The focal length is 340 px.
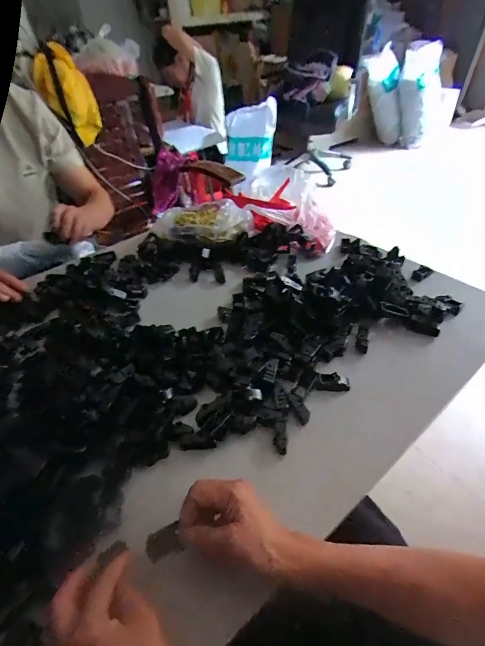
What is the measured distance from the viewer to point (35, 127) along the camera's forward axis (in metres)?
0.84

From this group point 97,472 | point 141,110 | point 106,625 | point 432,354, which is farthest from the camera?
point 141,110

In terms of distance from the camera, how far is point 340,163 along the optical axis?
2420 mm

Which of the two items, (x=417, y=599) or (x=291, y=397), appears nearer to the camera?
(x=417, y=599)

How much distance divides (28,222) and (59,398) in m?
0.65

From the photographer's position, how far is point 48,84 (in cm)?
123.9

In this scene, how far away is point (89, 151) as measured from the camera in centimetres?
140.6

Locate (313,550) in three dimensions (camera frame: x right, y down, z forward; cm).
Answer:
(6.8, 21.9, 32.5)

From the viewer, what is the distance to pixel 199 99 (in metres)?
1.83

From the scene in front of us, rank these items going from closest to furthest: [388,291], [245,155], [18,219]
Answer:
[388,291] < [18,219] < [245,155]

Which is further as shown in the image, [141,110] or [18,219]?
[141,110]

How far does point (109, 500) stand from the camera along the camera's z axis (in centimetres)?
40.1

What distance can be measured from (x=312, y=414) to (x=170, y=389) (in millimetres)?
203

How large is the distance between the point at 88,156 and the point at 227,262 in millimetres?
1055

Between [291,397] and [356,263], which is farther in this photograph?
[356,263]

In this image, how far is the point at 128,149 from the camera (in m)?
1.54

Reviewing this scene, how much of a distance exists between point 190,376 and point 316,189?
2222 mm

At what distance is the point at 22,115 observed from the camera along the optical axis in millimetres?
825

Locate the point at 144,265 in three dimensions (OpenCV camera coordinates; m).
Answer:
(-0.213, -0.123, 0.736)

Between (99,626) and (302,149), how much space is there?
8.286 ft

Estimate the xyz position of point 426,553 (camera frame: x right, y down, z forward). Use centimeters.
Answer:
(18.0, 22.6, 33.1)

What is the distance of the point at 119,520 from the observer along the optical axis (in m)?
0.39

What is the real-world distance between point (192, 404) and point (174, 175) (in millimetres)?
1322
